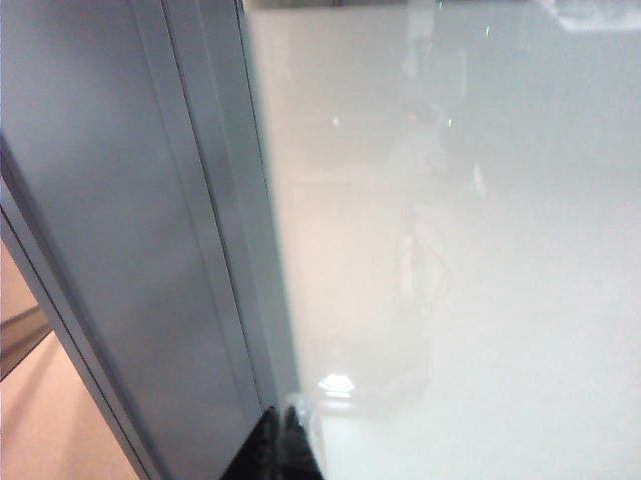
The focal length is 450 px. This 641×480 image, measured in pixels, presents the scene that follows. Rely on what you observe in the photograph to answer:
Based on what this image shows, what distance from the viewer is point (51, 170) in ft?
1.48

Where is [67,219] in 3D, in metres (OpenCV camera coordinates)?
(-0.275, -0.020, 0.487)

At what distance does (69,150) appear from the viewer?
0.43 meters

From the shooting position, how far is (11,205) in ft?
1.59

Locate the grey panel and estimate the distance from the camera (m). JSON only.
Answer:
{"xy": [109, 231], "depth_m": 0.485}

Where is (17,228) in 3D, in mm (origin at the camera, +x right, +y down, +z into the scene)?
(-340, -11, 503)

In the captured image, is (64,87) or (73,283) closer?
(64,87)

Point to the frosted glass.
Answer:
(471, 300)

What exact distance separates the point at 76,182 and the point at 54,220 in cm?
6.7

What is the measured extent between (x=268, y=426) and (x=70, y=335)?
0.61 m

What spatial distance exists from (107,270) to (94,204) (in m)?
0.09

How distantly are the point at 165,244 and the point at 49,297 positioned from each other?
19.9cm

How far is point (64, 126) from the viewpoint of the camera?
0.42m

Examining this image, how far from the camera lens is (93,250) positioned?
0.51 m

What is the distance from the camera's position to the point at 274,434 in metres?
0.09

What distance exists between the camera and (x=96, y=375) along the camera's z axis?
2.079 feet

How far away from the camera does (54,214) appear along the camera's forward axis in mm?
486
